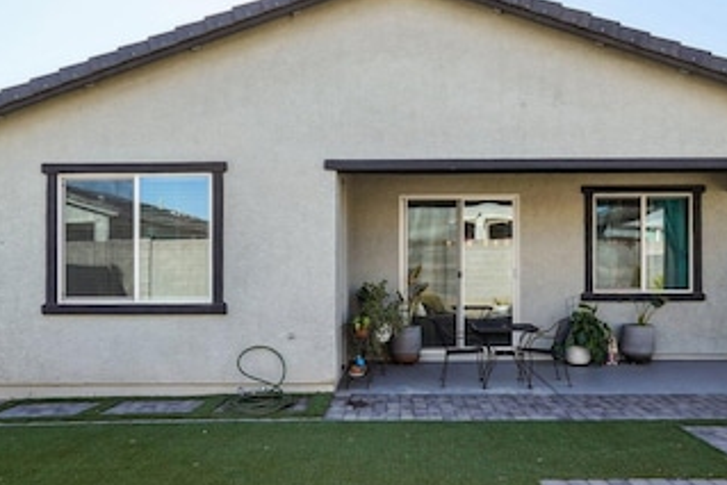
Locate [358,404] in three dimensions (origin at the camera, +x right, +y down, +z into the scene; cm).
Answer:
(-4, 201, 768)

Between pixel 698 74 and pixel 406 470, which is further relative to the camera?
pixel 698 74

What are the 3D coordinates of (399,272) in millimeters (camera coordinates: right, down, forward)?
(634, 518, 10471)

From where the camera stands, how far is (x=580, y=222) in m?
10.5

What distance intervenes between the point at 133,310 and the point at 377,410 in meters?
3.45

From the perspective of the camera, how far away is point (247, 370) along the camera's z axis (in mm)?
8201

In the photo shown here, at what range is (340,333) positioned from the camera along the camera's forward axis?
9.01m

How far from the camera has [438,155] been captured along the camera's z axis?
8.10 m

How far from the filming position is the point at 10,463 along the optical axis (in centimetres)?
577

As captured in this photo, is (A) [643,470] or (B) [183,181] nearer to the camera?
(A) [643,470]

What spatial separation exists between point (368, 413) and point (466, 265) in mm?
3990

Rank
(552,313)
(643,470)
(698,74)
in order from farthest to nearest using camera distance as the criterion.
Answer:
(552,313) > (698,74) > (643,470)

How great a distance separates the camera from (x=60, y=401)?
813 centimetres

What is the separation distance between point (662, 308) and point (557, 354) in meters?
2.00

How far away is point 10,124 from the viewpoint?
8389 mm

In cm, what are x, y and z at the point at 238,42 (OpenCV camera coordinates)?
(-160, -257, 828)

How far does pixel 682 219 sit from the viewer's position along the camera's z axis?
10.6m

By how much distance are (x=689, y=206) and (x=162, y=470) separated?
365 inches

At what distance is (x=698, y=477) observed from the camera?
16.6 ft

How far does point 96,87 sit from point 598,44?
21.3ft

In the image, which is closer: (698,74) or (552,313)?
(698,74)

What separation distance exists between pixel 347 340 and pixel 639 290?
16.4 feet

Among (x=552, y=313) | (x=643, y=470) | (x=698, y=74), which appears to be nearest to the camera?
(x=643, y=470)
